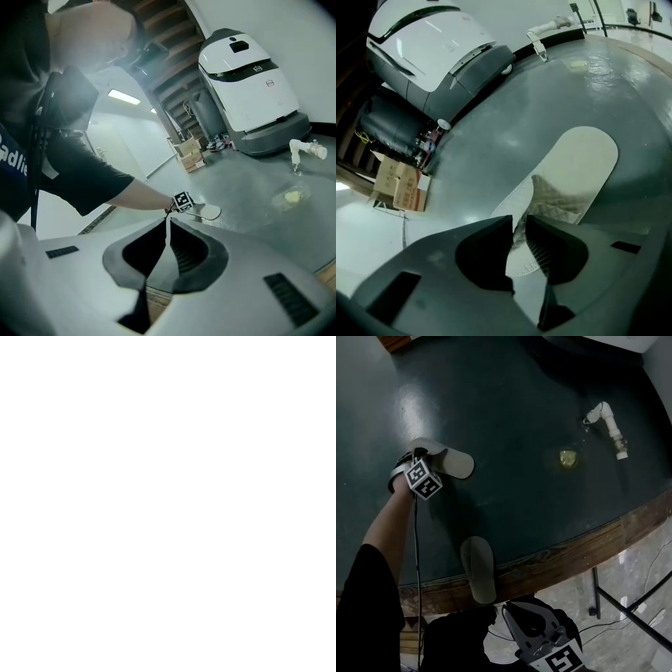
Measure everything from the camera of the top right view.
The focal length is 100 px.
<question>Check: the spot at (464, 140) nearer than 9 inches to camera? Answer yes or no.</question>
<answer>No.</answer>
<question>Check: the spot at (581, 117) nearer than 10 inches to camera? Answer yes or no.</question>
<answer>Yes.</answer>
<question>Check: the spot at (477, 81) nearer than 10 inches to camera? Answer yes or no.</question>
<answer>No.</answer>
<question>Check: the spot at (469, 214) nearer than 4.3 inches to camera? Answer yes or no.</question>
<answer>No.</answer>
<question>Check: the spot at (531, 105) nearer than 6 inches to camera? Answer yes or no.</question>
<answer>No.</answer>
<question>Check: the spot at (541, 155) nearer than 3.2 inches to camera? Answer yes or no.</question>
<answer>No.</answer>
